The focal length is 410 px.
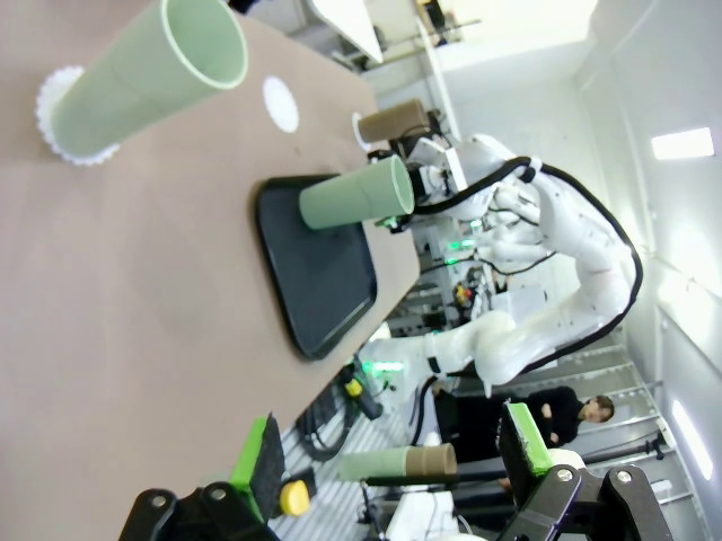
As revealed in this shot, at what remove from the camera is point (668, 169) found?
110.69 inches

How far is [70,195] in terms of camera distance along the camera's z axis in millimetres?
273

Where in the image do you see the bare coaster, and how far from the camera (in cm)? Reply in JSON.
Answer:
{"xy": [280, 104], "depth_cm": 61.8}

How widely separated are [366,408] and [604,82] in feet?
14.442

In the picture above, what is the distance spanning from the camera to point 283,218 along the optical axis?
57.4 cm

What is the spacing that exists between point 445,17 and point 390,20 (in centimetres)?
69.8

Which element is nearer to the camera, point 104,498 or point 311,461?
point 104,498

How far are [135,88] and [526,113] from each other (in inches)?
193.55

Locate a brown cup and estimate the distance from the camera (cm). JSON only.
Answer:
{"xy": [396, 117], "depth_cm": 88.6}

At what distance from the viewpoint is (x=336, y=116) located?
2.724 ft

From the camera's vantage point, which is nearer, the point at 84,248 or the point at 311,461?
the point at 84,248

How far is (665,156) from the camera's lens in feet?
9.017

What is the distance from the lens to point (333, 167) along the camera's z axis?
770 mm

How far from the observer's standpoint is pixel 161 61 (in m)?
0.202

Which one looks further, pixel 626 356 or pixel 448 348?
pixel 626 356

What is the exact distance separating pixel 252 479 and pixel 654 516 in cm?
10.2

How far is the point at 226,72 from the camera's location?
0.260m

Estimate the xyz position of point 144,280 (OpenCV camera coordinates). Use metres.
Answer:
(-0.194, 0.003, 0.338)

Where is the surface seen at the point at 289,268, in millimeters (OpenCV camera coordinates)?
(-98, -11, 564)
